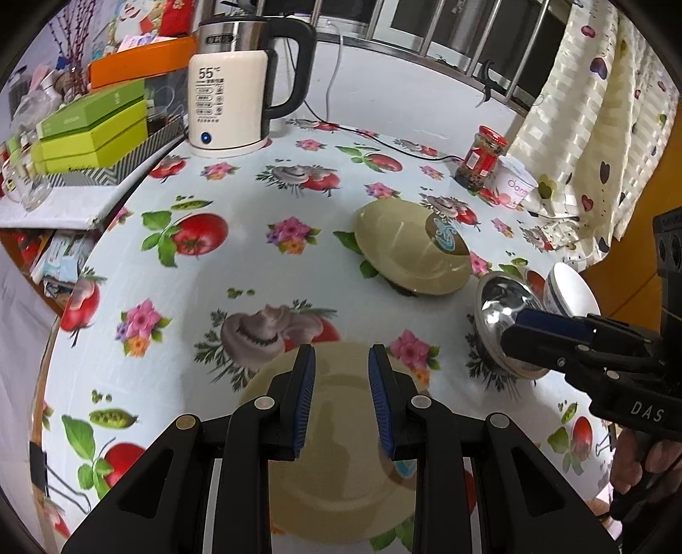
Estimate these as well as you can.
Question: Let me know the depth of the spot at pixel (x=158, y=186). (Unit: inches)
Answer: 11.3 in

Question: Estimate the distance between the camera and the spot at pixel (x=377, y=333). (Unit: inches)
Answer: 9.1 in

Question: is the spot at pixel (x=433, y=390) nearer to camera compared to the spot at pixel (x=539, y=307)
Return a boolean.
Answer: true

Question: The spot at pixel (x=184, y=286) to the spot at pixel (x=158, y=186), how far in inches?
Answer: 7.6 in

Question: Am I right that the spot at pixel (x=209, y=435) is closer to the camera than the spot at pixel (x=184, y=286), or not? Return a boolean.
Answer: true

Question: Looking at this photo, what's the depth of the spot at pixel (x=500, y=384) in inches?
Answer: 8.8 in

